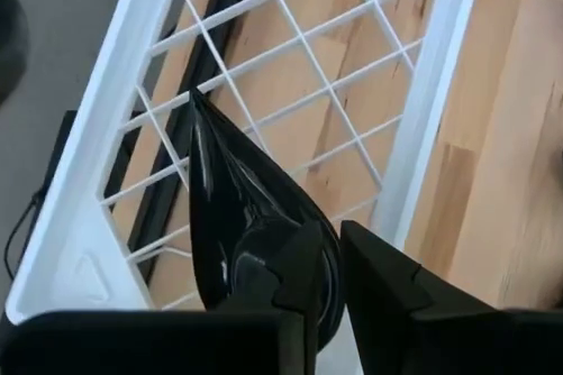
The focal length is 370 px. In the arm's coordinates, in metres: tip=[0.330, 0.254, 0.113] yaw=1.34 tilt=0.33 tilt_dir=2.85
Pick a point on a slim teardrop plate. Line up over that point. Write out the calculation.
Slim teardrop plate: pixel (241, 218)
Going straight down, the gripper lands at: (307, 195)
Error right in the image ≈ -0.030 m
Error up in the image ≈ 0.004 m
Image right, in the arm's axes = (cos(yaw), sin(yaw)) = (cos(1.34), sin(1.34)) = (0.229, 0.973)
Image up, in the arm's axes = (-sin(yaw), cos(yaw)) = (-0.973, 0.229)
Move = error right · image right + error up · image up = -0.030 · (0.229, 0.973) + 0.004 · (-0.973, 0.229) = (-0.011, -0.028) m
New position = tip + move = (0.330, 0.254) + (-0.011, -0.028) = (0.319, 0.226) m
Distance to move = √((-0.011)² + (-0.028)²) = 0.030 m
Lined up to begin with (within 0.02 m)? 0.030 ≥ 0.02, so no
